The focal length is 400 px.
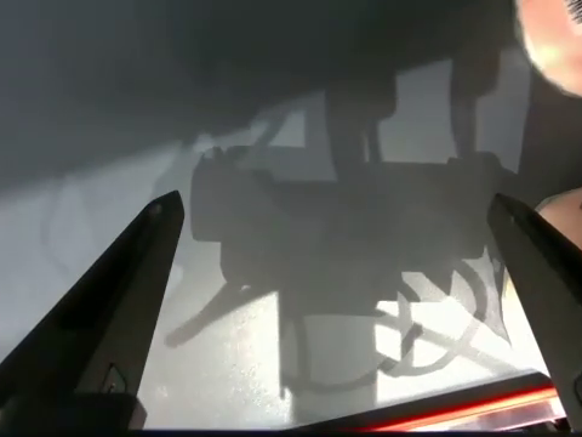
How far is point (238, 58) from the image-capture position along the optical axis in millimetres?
167

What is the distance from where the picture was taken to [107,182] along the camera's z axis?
177 millimetres

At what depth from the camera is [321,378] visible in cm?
17.0

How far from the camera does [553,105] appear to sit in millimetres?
154

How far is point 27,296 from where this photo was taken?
18.4cm

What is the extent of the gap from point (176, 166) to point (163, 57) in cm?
4.5

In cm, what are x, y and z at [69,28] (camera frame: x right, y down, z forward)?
(-9.3, -8.0, 17.3)

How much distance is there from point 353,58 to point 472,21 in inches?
1.90

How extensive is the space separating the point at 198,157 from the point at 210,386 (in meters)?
0.100

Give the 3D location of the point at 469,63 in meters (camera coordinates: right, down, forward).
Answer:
(0.071, -0.061, 0.157)

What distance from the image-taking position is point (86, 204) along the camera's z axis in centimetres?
17.9

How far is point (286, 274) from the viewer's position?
17.1 cm

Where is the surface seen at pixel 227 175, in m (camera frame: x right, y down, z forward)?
(-0.027, -0.018, 0.171)

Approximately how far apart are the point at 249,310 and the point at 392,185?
81 mm

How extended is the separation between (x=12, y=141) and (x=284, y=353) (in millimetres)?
151

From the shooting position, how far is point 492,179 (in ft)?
0.521

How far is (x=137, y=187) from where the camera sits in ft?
0.576

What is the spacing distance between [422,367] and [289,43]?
145 mm
